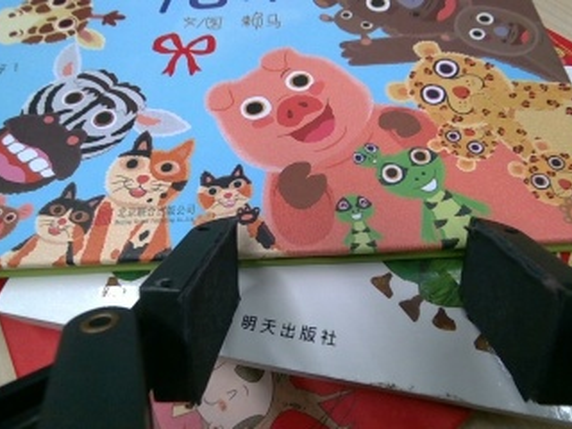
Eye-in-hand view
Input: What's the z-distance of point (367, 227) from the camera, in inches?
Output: 4 inches.
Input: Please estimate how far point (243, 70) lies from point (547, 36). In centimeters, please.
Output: 11 centimeters.
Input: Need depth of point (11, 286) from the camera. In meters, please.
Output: 0.10 meters.
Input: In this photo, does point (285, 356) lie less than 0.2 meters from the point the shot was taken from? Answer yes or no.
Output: Yes.
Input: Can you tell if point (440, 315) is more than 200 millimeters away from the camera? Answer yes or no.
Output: No.
